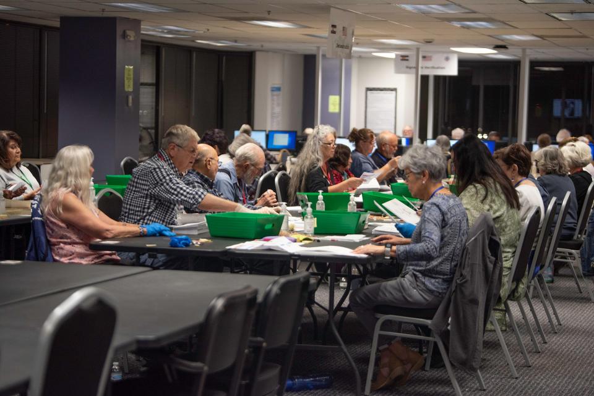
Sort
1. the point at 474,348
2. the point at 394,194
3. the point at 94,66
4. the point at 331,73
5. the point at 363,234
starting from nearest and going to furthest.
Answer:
the point at 474,348, the point at 363,234, the point at 394,194, the point at 94,66, the point at 331,73

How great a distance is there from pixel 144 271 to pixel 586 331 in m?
3.69

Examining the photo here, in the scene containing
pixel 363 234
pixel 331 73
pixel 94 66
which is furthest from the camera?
pixel 331 73

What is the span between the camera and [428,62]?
17125 millimetres

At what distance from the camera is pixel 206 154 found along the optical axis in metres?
5.45

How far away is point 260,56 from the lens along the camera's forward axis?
18.9 metres

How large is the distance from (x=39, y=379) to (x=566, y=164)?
6.05 meters

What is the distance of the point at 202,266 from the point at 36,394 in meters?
3.09

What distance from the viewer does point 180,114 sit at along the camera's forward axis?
57.9ft

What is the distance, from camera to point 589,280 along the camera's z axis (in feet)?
26.4

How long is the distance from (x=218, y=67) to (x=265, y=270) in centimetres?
1383

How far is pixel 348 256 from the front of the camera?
12.8ft

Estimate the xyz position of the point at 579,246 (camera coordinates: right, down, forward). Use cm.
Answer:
(237, 40, 712)

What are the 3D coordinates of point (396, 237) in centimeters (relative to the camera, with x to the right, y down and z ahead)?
(50, 20, 428)

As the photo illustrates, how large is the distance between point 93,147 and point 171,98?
5.60 m

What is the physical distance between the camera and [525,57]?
52.1 ft

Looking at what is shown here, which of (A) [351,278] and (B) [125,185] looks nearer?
(A) [351,278]

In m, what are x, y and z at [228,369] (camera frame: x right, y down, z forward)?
(-0.22, 0.55, 2.72)

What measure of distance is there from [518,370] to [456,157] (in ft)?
4.13

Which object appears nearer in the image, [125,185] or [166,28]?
[125,185]

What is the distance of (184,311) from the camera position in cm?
260

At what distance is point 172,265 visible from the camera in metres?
4.73
